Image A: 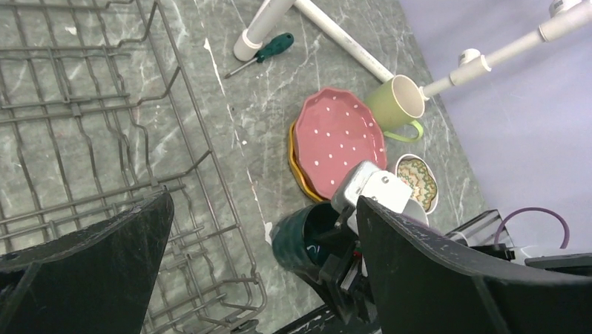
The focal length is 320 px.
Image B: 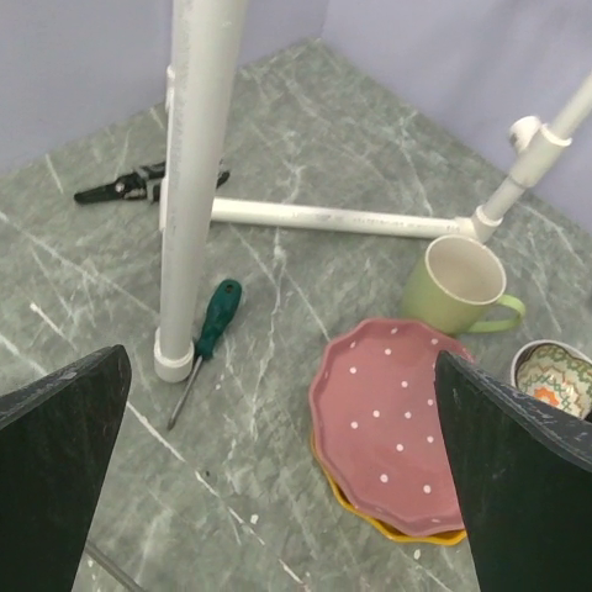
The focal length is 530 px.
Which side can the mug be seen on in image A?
right

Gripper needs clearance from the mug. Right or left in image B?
left

